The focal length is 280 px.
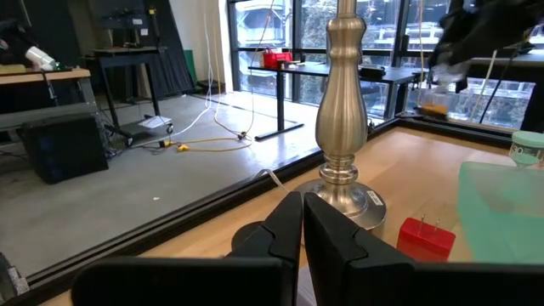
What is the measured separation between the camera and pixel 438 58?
0.400 meters

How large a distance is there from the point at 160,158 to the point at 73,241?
116.9cm

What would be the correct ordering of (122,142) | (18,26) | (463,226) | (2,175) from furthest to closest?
(122,142) > (2,175) > (18,26) > (463,226)

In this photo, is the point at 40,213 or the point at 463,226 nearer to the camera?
the point at 463,226

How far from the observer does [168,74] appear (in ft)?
14.301

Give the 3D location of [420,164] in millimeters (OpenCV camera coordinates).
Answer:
(285, 17, 536)

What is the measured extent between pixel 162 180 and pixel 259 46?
3.023 m

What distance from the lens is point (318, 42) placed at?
3.792 metres

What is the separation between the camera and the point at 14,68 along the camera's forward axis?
2.150m

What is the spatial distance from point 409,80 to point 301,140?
52.85 inches

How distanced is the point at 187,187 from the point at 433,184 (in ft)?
6.373

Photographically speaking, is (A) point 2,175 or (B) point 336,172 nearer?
(B) point 336,172

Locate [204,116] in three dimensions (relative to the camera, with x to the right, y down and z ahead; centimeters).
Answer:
(-100.2, -55.7, 393.5)

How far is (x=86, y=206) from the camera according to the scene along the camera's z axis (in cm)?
192.3

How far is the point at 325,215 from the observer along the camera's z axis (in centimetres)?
8.2

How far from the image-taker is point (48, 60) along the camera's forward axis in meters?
2.228

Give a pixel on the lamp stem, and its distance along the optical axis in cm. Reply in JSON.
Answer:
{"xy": [342, 101], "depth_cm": 29.5}

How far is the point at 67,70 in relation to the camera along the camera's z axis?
2.259 metres
